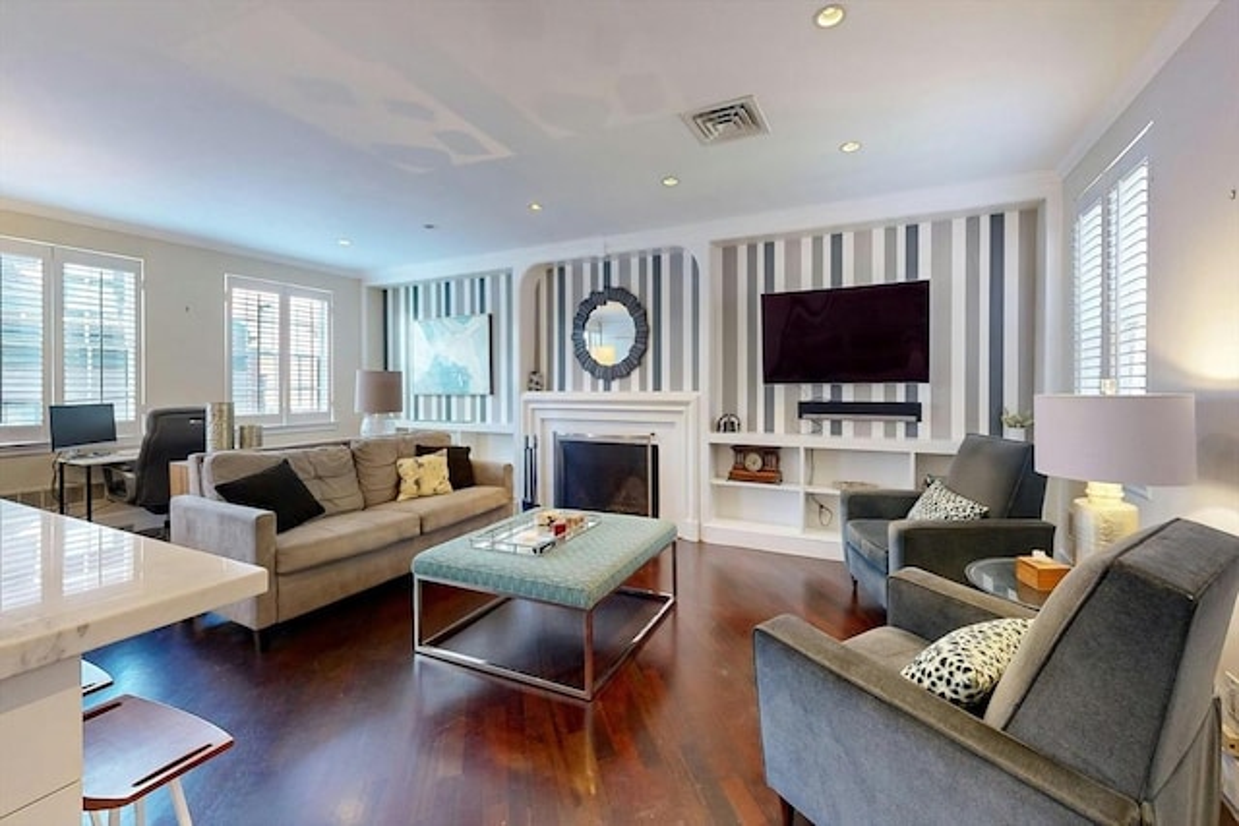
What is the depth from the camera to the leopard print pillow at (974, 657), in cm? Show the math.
Edge pixels: (1020, 618), (965, 709)
Actual span across the line of sight ≈ 24.3 cm
Span in the image = √((1020 - 965)² + (709 - 618)²) = 106 px
Focal length ≈ 570 px
Distance = focal length · actual span / span in the image = 570 · 24.3 / 106 = 130.7 cm
